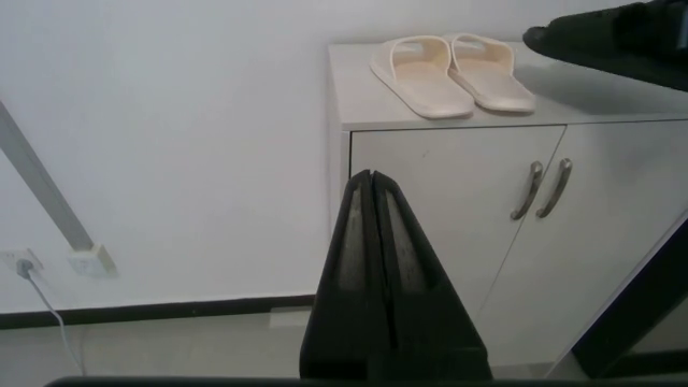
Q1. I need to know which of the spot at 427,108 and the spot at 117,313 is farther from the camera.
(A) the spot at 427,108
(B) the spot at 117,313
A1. B

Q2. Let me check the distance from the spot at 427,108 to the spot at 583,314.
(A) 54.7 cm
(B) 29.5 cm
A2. A

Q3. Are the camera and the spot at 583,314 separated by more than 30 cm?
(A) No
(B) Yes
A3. B

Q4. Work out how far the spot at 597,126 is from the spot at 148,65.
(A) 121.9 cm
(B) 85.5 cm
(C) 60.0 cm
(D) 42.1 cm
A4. C

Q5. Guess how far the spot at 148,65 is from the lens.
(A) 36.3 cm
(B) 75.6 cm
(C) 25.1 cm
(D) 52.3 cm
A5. D

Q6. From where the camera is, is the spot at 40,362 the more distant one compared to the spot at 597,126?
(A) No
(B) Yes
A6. B

